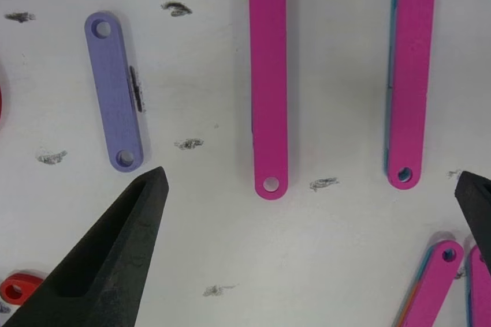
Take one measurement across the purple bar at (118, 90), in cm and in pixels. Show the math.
Real span ≈ 2.0 cm
Edge pixels: (97, 95), (132, 88)
Span in pixels = √((132 - 97)² + (95 - 88)²) = 36 px
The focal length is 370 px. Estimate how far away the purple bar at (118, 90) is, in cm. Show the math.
Distance = focal length × real span / span in pixels = 370 × 2.0 / 36 = 20.6 cm
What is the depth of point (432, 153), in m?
0.24
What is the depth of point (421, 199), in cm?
24.2
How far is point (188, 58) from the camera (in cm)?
21.5
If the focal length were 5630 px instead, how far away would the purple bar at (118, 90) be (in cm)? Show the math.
Distance = focal length × real span / span in pixels = 5630 × 2.0 / 36 = 312.8 cm
